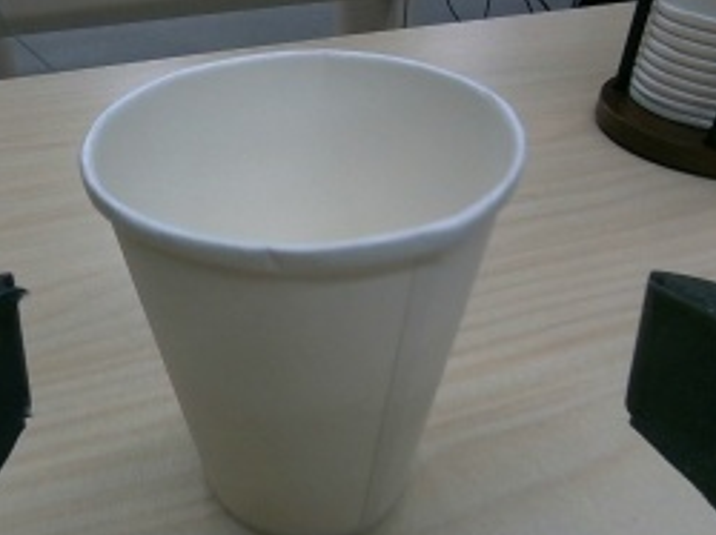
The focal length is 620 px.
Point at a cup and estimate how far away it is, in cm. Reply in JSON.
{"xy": [302, 290], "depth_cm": 8.6}
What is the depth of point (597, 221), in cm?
23.6
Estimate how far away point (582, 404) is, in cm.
16.6
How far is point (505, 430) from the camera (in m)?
0.160
